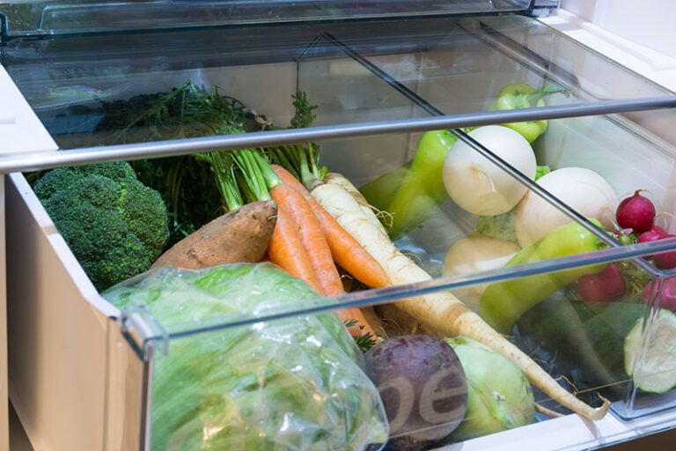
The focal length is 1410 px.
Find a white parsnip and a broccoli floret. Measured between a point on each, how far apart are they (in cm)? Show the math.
White parsnip: at (439, 302), depth ~ 117.2 cm
Broccoli floret: at (106, 218), depth ~ 125.5 cm
Offset across the image ~ 29.9 cm
Depth offset = 125.5 - 117.2 = 8.3 cm
Straight-line distance = sqrt(offset across the image**2 + depth offset**2) = sqrt(29.9**2 + 8.3**2) = 31.0 cm
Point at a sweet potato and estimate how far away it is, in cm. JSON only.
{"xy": [225, 239], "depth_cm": 127.9}
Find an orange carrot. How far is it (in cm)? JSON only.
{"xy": [318, 254], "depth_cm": 136.6}
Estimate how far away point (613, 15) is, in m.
1.599
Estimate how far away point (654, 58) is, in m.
1.531
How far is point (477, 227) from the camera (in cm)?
136.8
